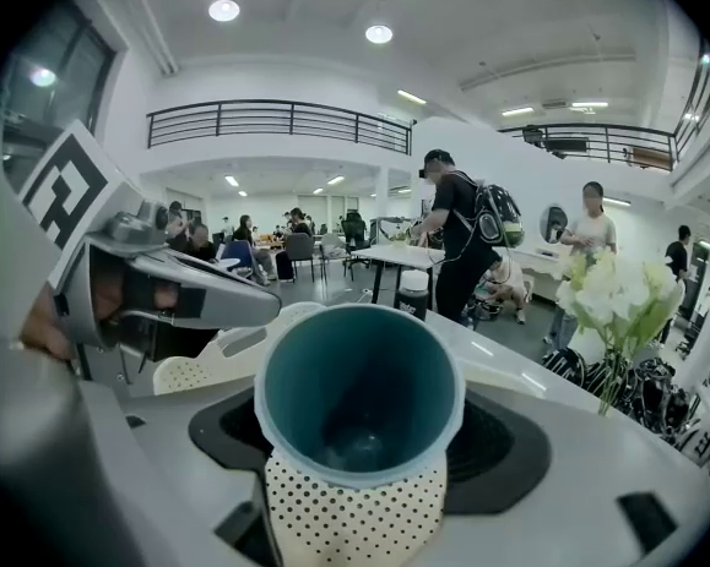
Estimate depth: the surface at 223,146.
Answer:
2.83 m
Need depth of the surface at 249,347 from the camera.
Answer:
0.25 m
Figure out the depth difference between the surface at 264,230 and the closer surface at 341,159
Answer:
1.28 m
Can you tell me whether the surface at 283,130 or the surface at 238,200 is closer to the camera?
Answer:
The surface at 283,130
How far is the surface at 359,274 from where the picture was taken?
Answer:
3.34 m
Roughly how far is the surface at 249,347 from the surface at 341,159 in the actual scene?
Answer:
4.45 m
